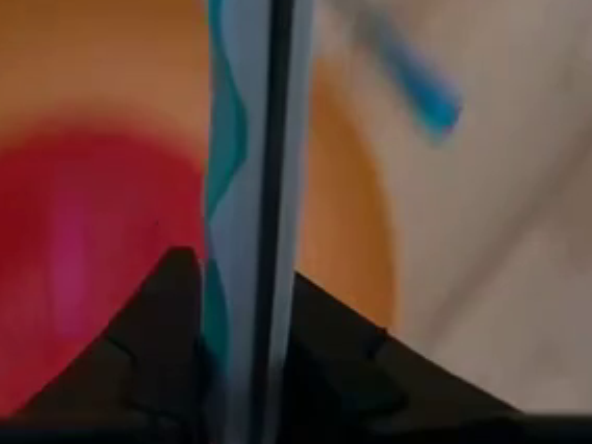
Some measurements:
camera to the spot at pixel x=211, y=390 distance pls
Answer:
about 7.7 cm
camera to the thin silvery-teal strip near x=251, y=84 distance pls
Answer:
about 6.6 cm
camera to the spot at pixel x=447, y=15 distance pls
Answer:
about 33.6 cm
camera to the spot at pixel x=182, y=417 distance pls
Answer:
about 6.1 cm
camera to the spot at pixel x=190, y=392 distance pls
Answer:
about 6.6 cm
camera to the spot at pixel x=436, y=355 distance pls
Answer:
about 35.2 cm
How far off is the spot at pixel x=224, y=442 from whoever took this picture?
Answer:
about 7.9 cm
